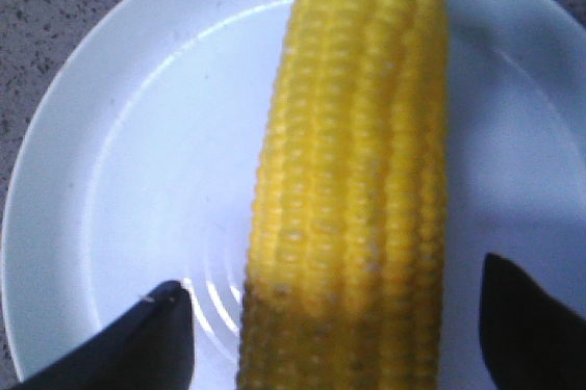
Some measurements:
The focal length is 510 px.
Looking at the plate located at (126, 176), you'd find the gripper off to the right in this shot.
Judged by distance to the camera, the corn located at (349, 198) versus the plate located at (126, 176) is closer.
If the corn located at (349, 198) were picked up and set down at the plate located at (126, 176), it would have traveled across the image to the left.
